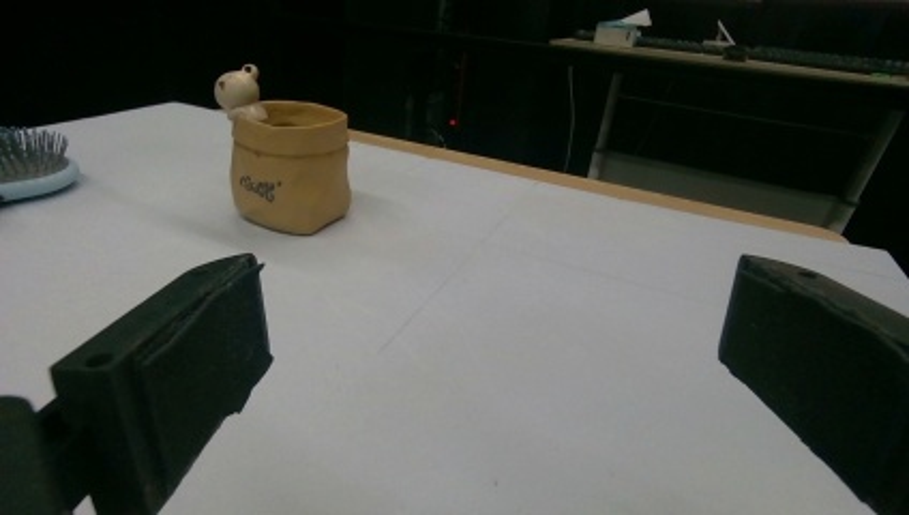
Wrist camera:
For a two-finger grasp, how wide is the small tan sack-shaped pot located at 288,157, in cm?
7.7 cm
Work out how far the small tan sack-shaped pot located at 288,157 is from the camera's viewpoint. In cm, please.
29.9 cm
